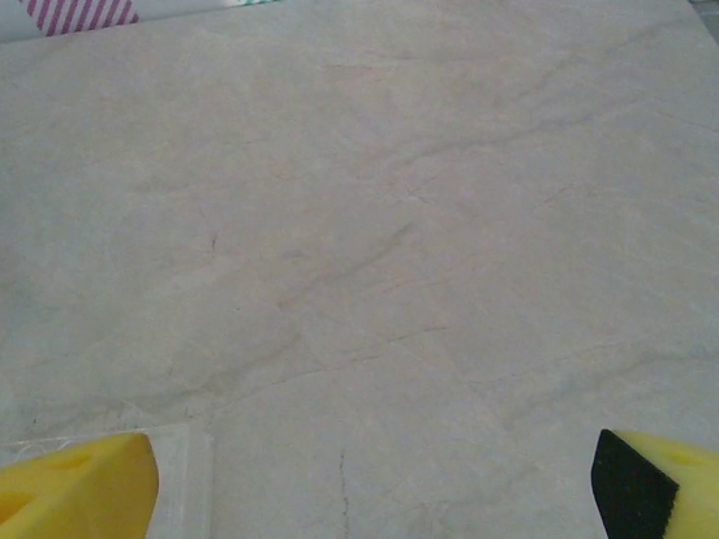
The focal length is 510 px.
pixel (270, 7) or pixel (552, 531) farther away:
pixel (270, 7)
proximity winner pixel (95, 249) vs pixel (46, 501):
pixel (46, 501)
pixel (162, 504) depth value:
250 millimetres
pixel (375, 124) camera range:
353 millimetres
pixel (180, 113) camera distance:
378 millimetres
